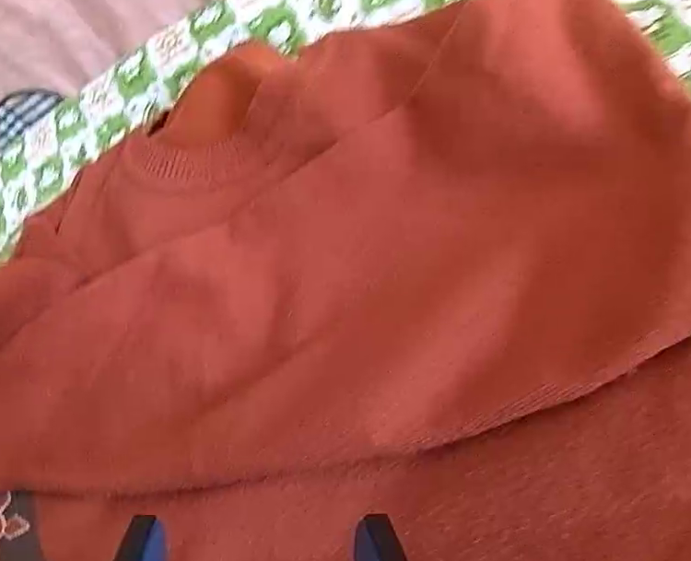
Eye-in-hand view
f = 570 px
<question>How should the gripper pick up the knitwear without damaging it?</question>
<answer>Grip gently and avoid stretching it</answer>
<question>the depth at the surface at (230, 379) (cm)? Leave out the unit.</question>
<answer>24.1</answer>
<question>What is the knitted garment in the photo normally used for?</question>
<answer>Keeping the upper body warm</answer>
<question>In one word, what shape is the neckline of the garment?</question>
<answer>Round</answer>
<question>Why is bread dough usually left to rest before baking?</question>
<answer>So the yeast can make it rise</answer>
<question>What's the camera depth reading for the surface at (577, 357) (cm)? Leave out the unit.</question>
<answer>16.5</answer>
